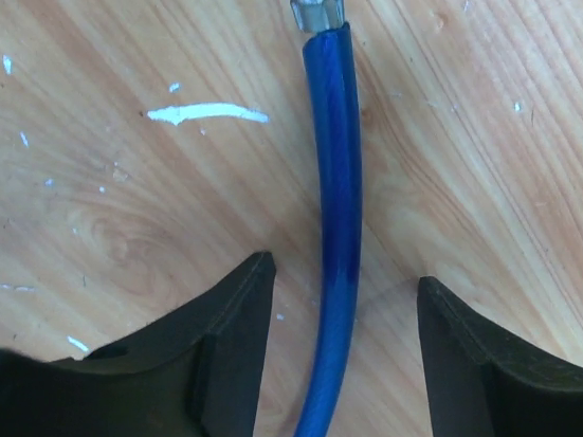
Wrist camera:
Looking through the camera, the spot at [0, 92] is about 0.140 metres away.
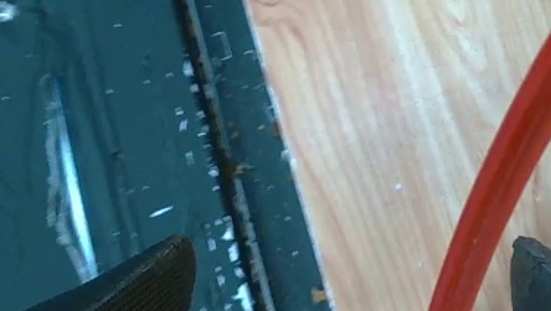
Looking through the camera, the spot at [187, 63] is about 0.275 metres away.
